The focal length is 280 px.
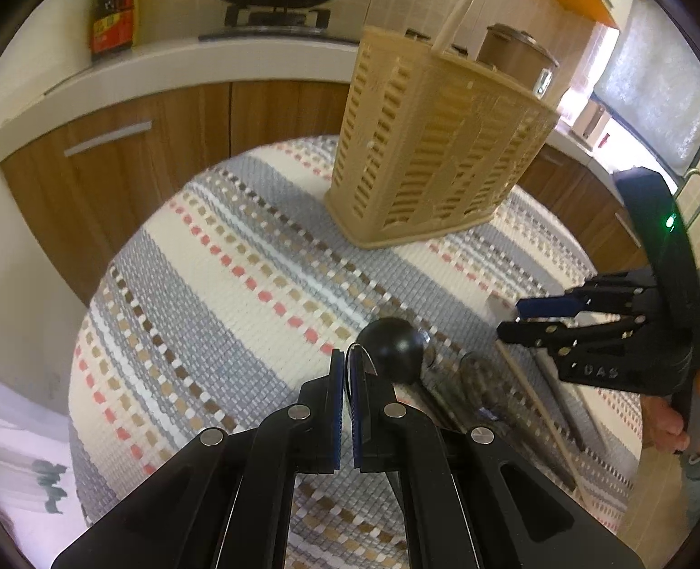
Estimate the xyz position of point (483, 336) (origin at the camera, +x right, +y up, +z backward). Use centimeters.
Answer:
(9.9, -3.8, -18.6)

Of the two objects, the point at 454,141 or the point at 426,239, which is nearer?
the point at 454,141

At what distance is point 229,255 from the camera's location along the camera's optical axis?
0.177 meters

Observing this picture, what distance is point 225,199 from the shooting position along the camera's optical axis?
0.202 meters

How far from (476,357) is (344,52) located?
355 millimetres

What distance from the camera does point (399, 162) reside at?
145 millimetres

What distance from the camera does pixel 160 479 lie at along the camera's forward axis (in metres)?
0.044

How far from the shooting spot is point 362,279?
0.190 m

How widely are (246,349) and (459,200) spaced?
186mm

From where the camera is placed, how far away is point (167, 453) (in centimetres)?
10.2

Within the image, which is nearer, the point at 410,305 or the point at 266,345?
the point at 266,345

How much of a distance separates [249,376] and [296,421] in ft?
0.252

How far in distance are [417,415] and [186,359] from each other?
0.413 feet

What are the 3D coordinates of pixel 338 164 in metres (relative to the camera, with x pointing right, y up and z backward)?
(-0.008, 0.088, -0.192)

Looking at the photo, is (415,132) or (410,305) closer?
(415,132)

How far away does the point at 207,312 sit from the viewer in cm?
15.2

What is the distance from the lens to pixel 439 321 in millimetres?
185

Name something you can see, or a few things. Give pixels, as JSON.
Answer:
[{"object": "brown canister", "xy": [516, 56]}]
